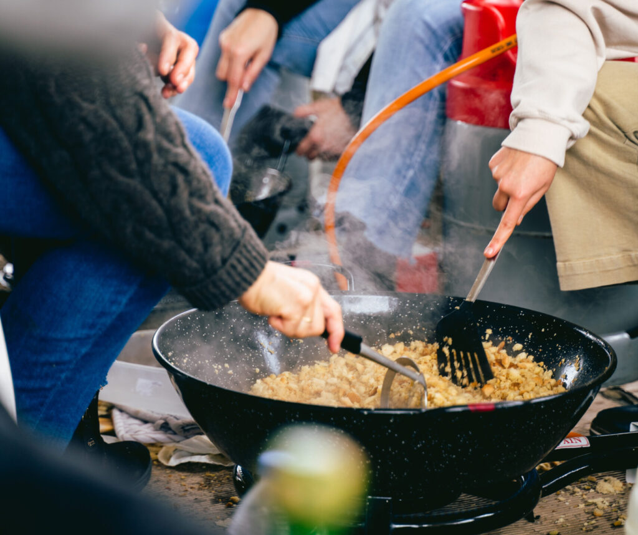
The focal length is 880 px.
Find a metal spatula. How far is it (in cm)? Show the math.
Pixel: (464, 339)
Edge pixels: (458, 383), (487, 259)
Apparent size = √((487 - 458)² + (383 - 259)²) = 127 px
Physical size ≈ 15.3 cm
Depth = focal length × physical size / apparent size = 880 × 15.3 / 127 = 106.0 cm
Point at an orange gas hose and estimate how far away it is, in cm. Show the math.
Pixel: (383, 118)
Edge pixels: (324, 227), (515, 33)
Apparent size = √((515 - 324)² + (227 - 33)²) = 272 px
Physical size ≈ 39.4 cm
Depth = focal length × physical size / apparent size = 880 × 39.4 / 272 = 127.5 cm
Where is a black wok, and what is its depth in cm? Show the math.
Pixel: (386, 433)
Edge pixels: (169, 373), (587, 404)
Apparent size = √((587 - 169)² + (404 - 373)²) = 419 px
Physical size ≈ 41.6 cm
Depth = focal length × physical size / apparent size = 880 × 41.6 / 419 = 87.4 cm
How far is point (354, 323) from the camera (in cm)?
114.4
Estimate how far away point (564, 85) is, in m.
1.073
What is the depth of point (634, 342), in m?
1.322
